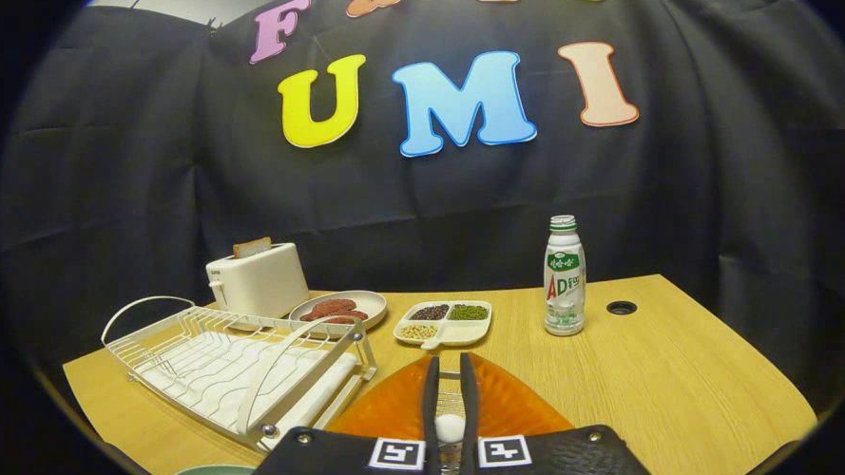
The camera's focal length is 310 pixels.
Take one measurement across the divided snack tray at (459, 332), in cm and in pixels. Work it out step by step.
Real size ≈ 16.0 cm
Opposite edges: (394, 328), (491, 319)
Size in the image = √((491 - 394)² + (328 - 319)²) = 97 px
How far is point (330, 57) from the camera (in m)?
0.708
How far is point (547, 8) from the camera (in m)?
0.607
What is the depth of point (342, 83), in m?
0.716
